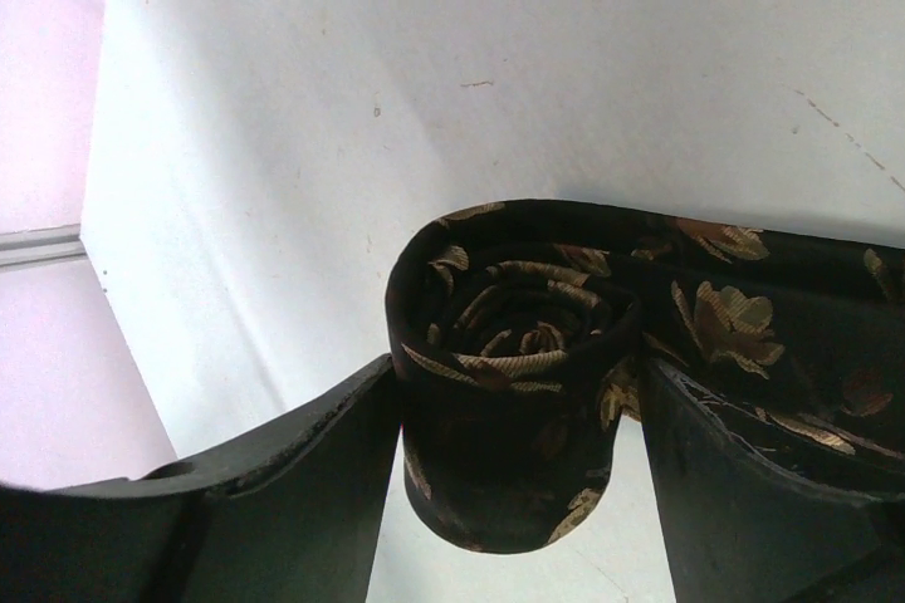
Would a move to the left bring the gripper in line with the fabric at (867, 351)? (yes/no)
No.
Compute the depth of the fabric in camera coordinates.
11.7 centimetres.
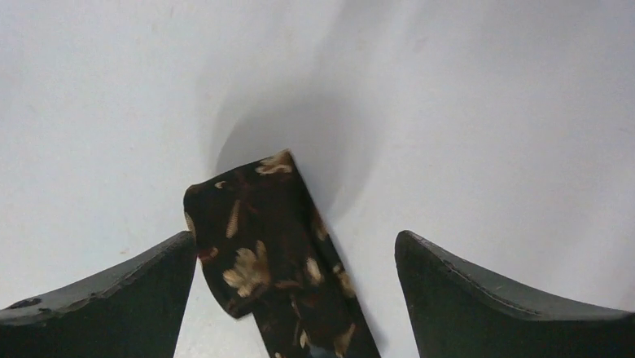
Would a move to the left bring the gripper in line with the fabric at (271, 264)? (yes/no)
Yes.
Compute the depth of the fabric at (271, 264) in camera coordinates.
18.3 centimetres.
